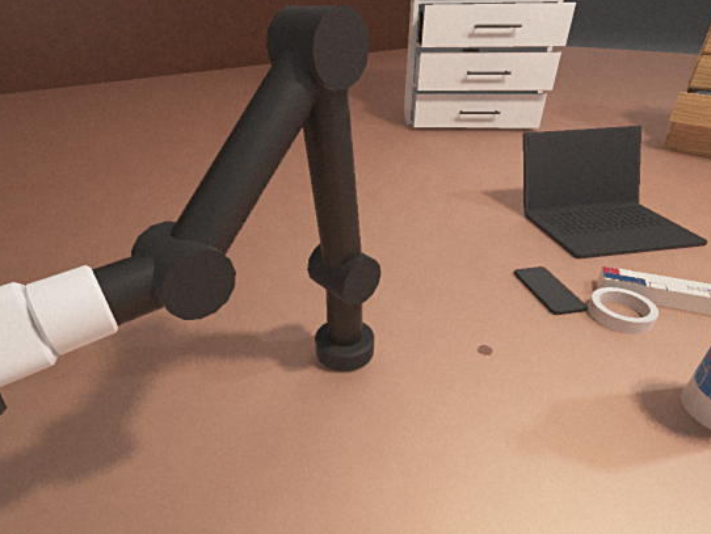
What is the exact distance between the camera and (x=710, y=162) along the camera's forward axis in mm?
1441

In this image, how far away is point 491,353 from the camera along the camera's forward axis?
664 millimetres

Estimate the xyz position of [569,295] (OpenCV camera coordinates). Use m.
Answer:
(0.389, 0.053, 0.785)

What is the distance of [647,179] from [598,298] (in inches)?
30.86

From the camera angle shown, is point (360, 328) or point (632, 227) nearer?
point (360, 328)

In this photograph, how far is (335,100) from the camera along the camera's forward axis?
0.432 meters

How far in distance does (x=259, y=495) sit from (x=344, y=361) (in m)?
0.211

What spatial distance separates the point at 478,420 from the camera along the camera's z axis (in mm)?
560

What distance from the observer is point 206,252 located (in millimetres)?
365

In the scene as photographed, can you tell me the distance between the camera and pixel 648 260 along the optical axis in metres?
0.909

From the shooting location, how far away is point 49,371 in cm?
62.4

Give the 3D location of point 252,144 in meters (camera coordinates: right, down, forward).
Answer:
(-0.094, -0.110, 0.385)

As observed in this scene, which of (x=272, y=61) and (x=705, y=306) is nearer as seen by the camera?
(x=272, y=61)

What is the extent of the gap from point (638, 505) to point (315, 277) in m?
0.454

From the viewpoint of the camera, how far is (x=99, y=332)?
1.122 feet

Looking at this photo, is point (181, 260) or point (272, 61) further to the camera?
point (272, 61)

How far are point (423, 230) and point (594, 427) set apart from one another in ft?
1.883
